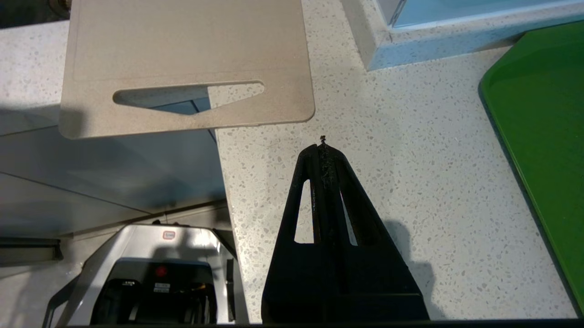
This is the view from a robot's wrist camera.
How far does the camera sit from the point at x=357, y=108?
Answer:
approx. 30.8 cm
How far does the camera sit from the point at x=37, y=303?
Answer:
approx. 106.1 cm
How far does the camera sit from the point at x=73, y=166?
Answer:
approx. 48.3 cm
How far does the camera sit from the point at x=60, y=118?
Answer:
approx. 28.8 cm
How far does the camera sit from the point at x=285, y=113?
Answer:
approx. 29.9 cm
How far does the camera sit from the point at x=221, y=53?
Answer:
approx. 31.4 cm
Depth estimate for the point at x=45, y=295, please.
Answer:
approx. 106.7 cm
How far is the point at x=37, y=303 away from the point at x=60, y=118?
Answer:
approx. 117.1 cm
